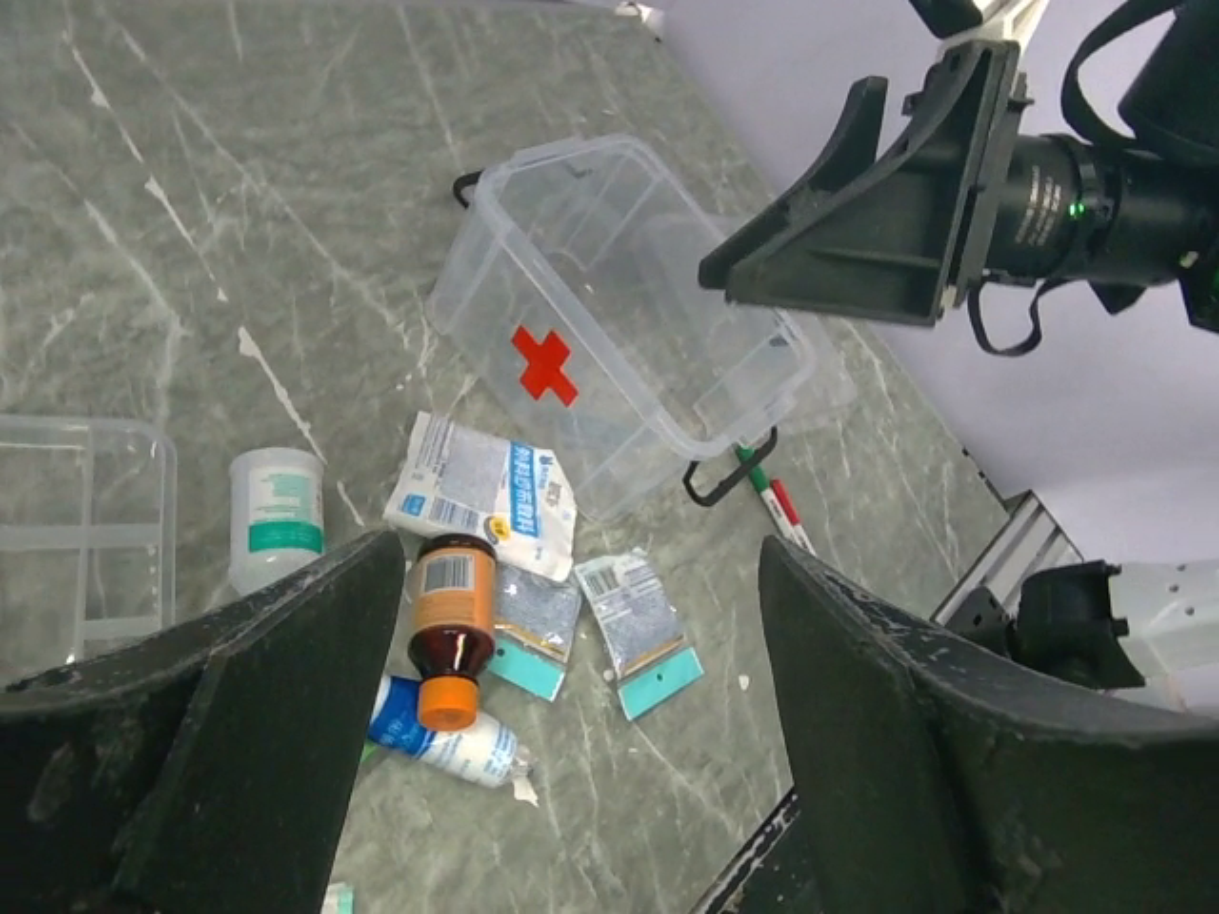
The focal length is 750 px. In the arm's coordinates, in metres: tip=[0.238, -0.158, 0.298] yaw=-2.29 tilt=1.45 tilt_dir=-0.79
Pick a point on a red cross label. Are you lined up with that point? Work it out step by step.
Red cross label: pixel (543, 376)
Where the gripper would land if lowered straight down: (332, 770)
Offset right in the picture ~ 0.071 m
Offset up in the picture ~ 0.227 m
Picture right, in the arm's axes = (cos(yaw), sin(yaw)) = (cos(-2.29), sin(-2.29)) = (-0.659, -0.752)
Picture up, in the arm's axes = (-sin(yaw), cos(yaw)) = (0.752, -0.659)
Move = offset right * picture right + offset up * picture up = 0.071 * (-0.659, -0.752) + 0.227 * (0.752, -0.659) = (0.124, -0.203) m
Target = tip + move = (0.238, -0.158) + (0.124, -0.203) = (0.362, -0.361) m
Length of the move = sqrt(0.124**2 + (-0.203)**2) = 0.238 m
Lined up (within 0.02 m)? 0.238 >= 0.02, so no
